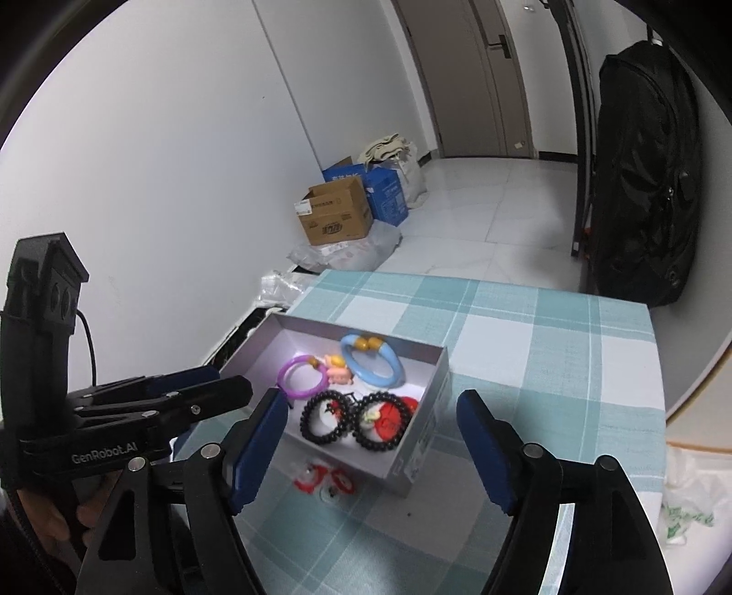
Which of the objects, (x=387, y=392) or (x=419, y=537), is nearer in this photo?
(x=419, y=537)

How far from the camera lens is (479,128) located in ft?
5.957

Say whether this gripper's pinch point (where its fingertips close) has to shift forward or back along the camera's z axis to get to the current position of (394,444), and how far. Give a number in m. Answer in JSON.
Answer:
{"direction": "forward", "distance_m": 0.069}

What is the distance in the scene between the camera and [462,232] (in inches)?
47.14

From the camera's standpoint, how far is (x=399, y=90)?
1628 mm

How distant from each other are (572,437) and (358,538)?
17.2 centimetres

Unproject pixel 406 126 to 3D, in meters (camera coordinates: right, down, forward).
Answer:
(0.256, -1.478, 1.804)

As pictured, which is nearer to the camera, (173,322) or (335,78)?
(173,322)

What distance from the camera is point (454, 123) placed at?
6.221 feet

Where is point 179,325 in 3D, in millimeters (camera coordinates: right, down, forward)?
(-685, 26, 828)

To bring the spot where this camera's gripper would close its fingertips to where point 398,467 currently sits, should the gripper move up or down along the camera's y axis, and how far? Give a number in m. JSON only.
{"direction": "down", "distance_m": 0.048}

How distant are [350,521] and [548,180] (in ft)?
6.515

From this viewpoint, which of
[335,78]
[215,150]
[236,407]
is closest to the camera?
[236,407]

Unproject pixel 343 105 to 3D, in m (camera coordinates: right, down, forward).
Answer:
(-0.166, -1.177, 1.234)

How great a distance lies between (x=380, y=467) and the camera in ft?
0.631

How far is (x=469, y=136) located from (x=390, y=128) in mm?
766

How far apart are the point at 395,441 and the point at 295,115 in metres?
1.354

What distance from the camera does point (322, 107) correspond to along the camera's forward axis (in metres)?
1.119

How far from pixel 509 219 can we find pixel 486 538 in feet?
4.393

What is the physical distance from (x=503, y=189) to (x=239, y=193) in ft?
4.630

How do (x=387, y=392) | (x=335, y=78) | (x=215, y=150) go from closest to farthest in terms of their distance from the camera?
(x=387, y=392) < (x=215, y=150) < (x=335, y=78)

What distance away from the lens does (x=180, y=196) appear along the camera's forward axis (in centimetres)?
72.1

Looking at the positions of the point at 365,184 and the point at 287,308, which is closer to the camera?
the point at 287,308

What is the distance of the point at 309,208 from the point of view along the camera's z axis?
1.060 meters

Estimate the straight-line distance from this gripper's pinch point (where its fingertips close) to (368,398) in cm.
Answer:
10.3

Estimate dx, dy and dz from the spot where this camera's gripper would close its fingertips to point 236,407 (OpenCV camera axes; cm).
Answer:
(-7.7, 1.3, 0.9)

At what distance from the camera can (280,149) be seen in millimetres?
1009
